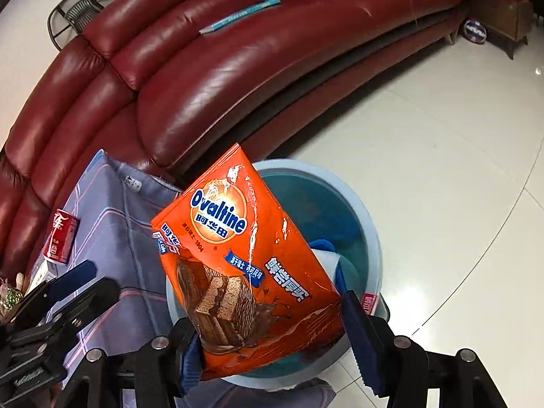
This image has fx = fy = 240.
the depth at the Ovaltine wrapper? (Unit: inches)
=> 4.1 inches
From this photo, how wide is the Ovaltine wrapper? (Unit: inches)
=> 2.5 inches
